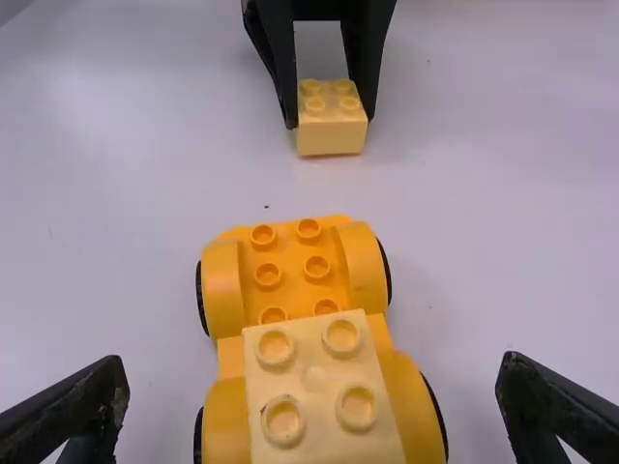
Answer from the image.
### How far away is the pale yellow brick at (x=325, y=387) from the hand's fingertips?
10 mm.

